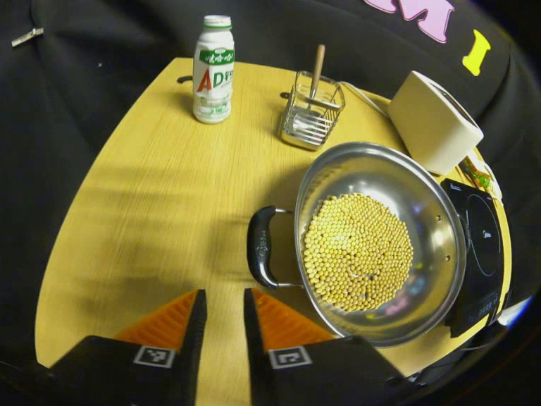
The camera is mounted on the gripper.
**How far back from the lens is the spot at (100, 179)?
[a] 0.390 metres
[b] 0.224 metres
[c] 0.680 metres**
[b] 0.224 metres

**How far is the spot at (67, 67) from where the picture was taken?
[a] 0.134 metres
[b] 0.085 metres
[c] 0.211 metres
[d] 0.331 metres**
[d] 0.331 metres

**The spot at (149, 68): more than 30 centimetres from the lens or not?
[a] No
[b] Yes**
[b] Yes

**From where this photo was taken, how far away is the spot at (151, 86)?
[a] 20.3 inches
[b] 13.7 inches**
[b] 13.7 inches

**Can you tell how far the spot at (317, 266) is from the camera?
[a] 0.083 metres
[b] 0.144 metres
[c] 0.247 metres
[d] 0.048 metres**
[c] 0.247 metres

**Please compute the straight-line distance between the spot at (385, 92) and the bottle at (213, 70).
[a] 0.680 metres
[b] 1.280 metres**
[a] 0.680 metres

